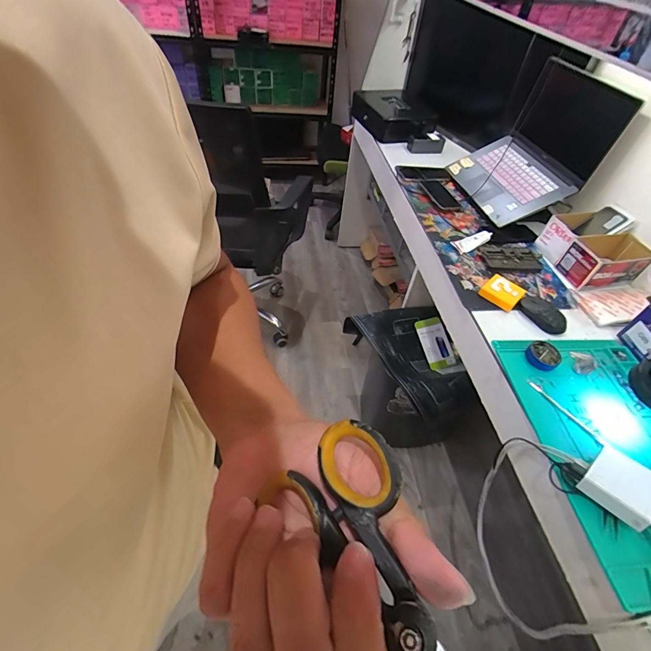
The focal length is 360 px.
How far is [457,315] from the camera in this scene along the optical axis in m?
0.864

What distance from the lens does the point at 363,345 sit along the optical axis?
65.84 inches

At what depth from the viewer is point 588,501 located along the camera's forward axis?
0.538 meters

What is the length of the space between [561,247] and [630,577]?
702 millimetres

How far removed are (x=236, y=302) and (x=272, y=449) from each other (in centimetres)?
16.9

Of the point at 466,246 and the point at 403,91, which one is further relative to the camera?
the point at 403,91

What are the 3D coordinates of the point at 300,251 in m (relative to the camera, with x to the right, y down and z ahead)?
(-0.143, -0.414, 2.040)

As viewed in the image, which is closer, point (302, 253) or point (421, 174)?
point (421, 174)

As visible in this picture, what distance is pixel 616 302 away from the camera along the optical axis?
832 mm

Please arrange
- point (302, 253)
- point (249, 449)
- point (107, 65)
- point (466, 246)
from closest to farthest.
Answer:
point (107, 65) < point (249, 449) < point (466, 246) < point (302, 253)

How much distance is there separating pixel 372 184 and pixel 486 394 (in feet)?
4.111

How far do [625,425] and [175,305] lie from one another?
80.6cm

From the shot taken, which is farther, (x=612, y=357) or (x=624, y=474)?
(x=612, y=357)

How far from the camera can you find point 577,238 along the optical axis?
2.875 ft

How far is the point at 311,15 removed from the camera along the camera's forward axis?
1.693 meters

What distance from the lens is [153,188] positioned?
196mm

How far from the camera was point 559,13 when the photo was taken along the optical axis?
4.128 feet

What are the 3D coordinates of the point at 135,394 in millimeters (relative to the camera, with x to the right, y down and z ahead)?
(-102, 37, 194)

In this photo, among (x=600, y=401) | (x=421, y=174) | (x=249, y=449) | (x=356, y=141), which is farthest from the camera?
(x=356, y=141)

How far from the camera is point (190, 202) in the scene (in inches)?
8.51

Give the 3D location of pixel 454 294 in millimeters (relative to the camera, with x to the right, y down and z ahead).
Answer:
(303, -73, 852)

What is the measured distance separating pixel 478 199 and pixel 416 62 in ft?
1.923

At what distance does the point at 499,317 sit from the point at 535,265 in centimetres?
21.3
